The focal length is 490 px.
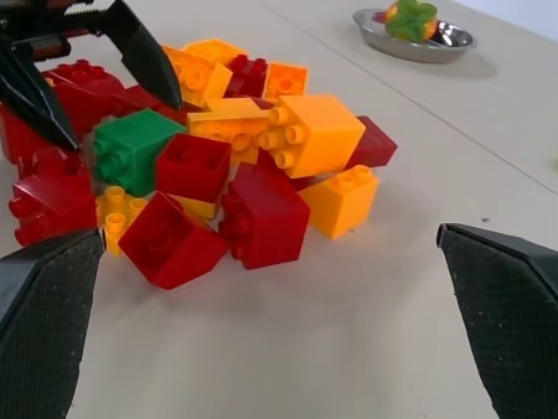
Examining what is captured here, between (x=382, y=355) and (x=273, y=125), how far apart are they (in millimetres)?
127

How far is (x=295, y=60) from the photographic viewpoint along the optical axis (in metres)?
0.485

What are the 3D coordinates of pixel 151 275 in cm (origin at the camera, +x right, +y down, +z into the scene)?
(-5.4, 2.8, 20.8)

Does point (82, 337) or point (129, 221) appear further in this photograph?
point (129, 221)

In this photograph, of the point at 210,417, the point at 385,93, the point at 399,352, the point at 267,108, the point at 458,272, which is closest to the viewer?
the point at 458,272

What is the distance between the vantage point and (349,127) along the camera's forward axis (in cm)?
25.9

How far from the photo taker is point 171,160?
0.772 feet

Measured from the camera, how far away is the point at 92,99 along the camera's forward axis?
0.299 metres

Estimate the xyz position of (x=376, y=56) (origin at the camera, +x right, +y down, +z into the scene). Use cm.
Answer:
(10.4, -16.5, 53.6)

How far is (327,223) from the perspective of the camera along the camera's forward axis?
0.260m

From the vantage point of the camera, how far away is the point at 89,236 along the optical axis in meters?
0.091

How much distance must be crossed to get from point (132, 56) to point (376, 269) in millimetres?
186

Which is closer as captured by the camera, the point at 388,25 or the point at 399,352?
the point at 399,352

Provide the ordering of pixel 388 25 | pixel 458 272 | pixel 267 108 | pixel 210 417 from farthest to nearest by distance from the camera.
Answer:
pixel 388 25 > pixel 267 108 > pixel 210 417 > pixel 458 272

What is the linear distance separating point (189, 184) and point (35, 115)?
79 millimetres

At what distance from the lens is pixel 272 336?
0.672 ft

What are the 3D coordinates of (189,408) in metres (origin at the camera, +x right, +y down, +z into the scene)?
(-0.032, 0.070, 0.172)

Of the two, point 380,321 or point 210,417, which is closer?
point 210,417

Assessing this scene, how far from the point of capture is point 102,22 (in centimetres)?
28.3

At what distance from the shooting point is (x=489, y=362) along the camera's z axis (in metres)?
0.087

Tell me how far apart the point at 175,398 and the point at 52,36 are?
20.5 cm

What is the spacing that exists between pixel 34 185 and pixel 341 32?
46.9 cm

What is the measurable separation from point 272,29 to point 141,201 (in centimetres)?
38.4
